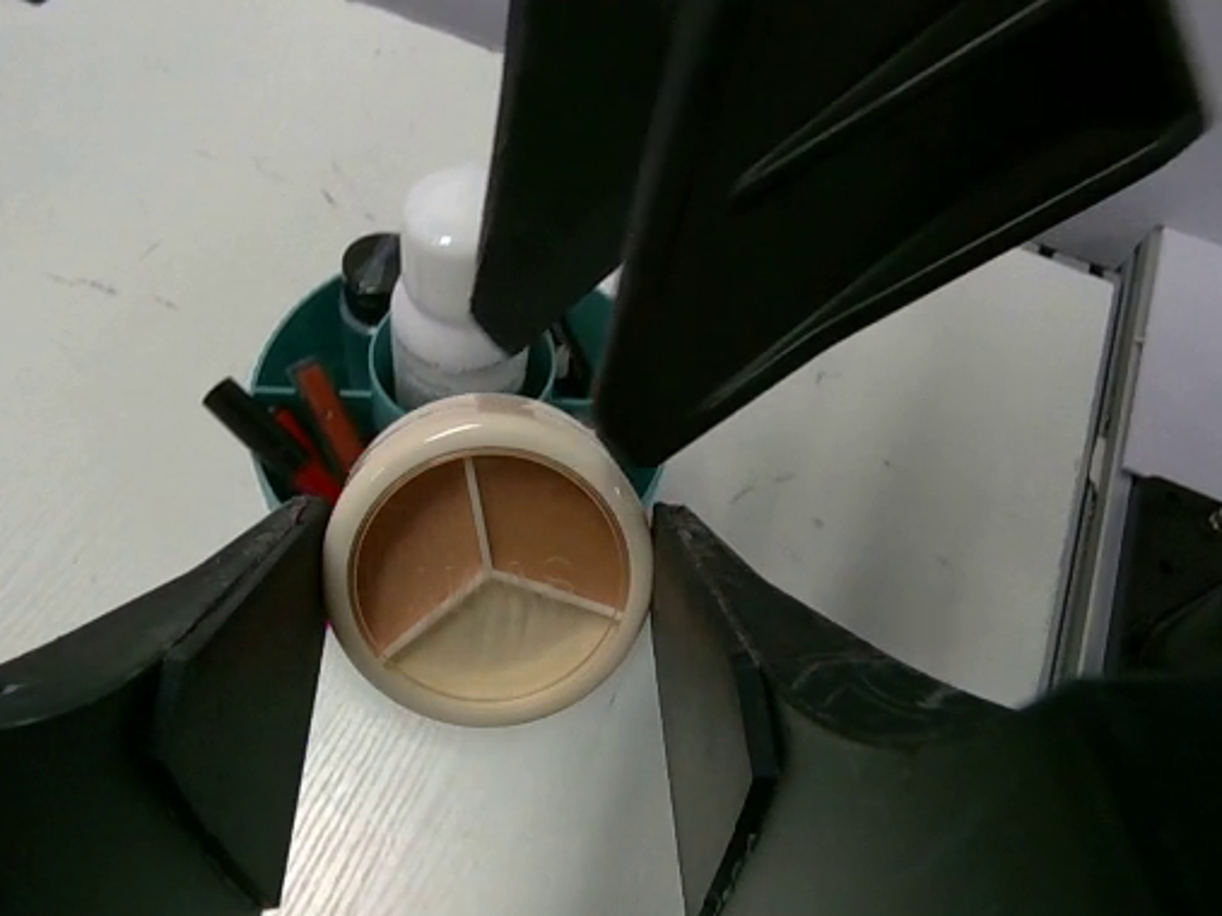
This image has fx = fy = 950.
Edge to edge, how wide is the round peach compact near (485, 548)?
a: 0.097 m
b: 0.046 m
b
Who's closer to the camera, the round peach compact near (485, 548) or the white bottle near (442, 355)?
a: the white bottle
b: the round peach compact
b
